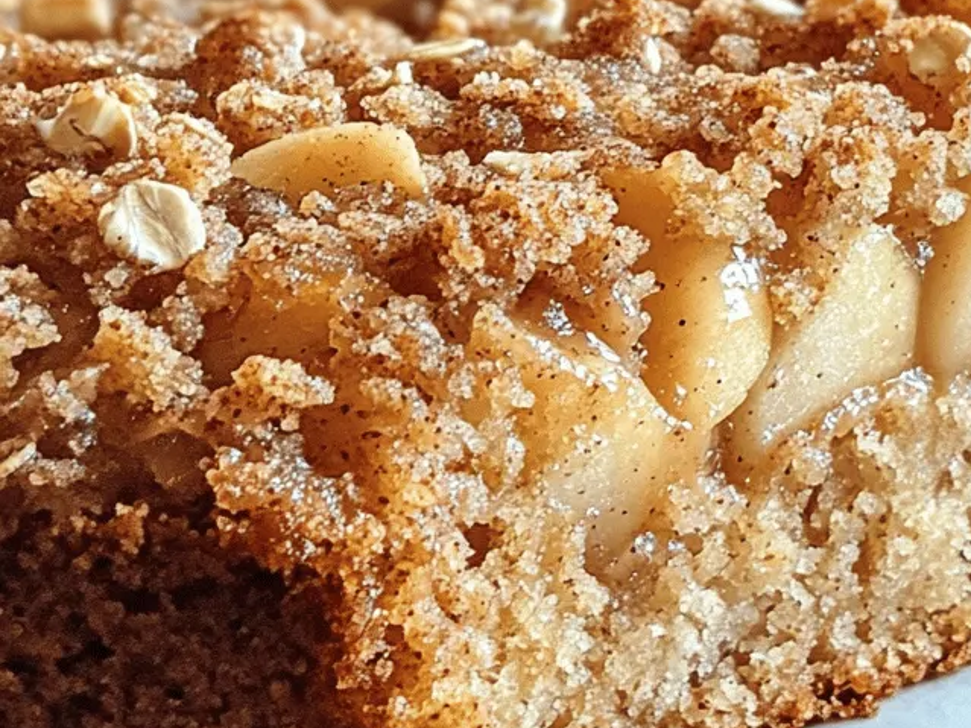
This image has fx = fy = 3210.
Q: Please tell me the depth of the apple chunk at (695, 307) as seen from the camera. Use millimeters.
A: Approximately 276 millimeters
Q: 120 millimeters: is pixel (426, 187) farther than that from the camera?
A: Yes
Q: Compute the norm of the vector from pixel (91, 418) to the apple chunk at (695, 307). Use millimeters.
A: Approximately 52 millimeters
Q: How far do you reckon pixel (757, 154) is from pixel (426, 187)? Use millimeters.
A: Approximately 29 millimeters
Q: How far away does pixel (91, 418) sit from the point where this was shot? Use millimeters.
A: Approximately 264 millimeters
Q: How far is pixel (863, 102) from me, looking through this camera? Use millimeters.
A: Approximately 286 millimeters
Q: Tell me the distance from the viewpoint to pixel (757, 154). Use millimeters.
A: Approximately 279 millimeters
